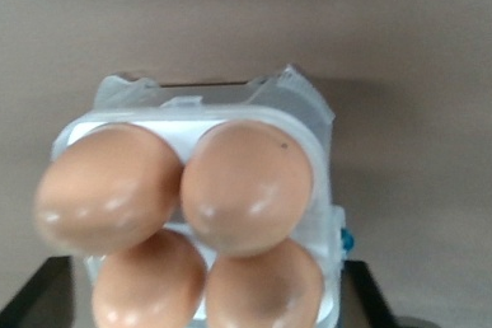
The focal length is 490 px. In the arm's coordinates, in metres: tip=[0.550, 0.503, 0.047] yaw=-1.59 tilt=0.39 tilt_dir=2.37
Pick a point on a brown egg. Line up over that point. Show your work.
Brown egg: at (263, 296)
Where the gripper would land: (214, 265)
Gap right in the picture ≈ 0.018 m
Gap up in the picture ≈ -0.003 m
Picture right, in the arm's axes = (cos(yaw), sin(yaw)) = (cos(-1.59), sin(-1.59)) = (-0.019, -1.000)
Picture up, in the arm's axes = (-sin(yaw), cos(yaw)) = (1.000, -0.019)
Move = gap right × picture right + gap up × picture up = 0.018 × (-0.019, -1.000) + (-0.003) × (1.000, -0.019) = (-0.003, -0.018) m
Target = tip + move = (0.550, 0.503) + (-0.003, -0.018) = (0.547, 0.485) m
Distance to move = √((-0.003)² + (-0.018)²) = 0.018 m
Lined up before moving (within 0.02 m)? 0.018 < 0.02, so yes
